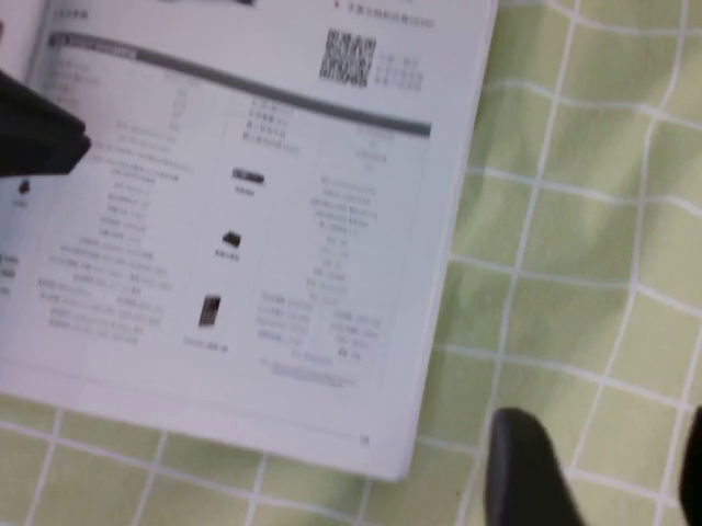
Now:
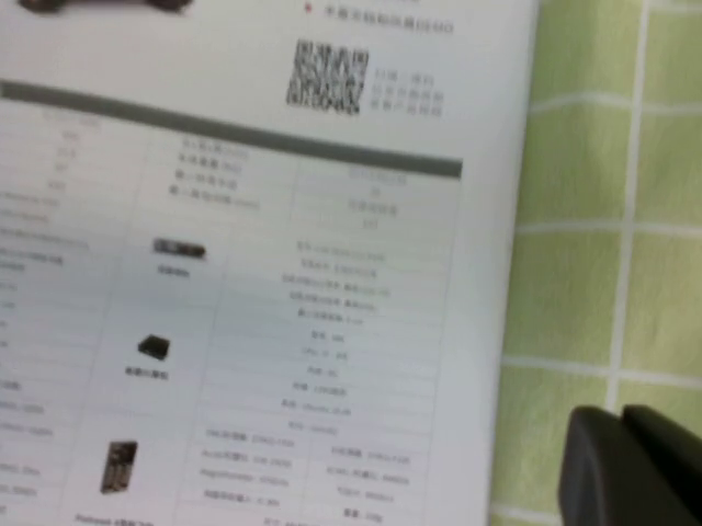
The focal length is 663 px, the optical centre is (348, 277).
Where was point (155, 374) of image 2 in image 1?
[232, 256]
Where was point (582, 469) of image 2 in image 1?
on the gripper
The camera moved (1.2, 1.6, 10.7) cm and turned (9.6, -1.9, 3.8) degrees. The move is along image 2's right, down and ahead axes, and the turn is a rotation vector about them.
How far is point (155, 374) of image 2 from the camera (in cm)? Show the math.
Match in image 1: (232, 256)
Lens distortion: small
With the camera's turn undone = (232, 256) rotated by (-9.6, 1.9, -3.8) degrees = (256, 374)
Shift in x = 256 − 155 = 101 px
Pixels from centre = 256 − 348 = -92 px
Depth = (focal length × move right − pixels from centre × move ahead) ÷ shift = (663 × 1.2 − (-92) × 10.7) ÷ 101 = (795.6 − (-984.4)) ÷ 101 = 1780 ÷ 101 = 17.6 cm
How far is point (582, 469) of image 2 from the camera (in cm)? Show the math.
Match in image 1: it moves with the camera, so can't triangulate
Depth ≈ 10.4 cm
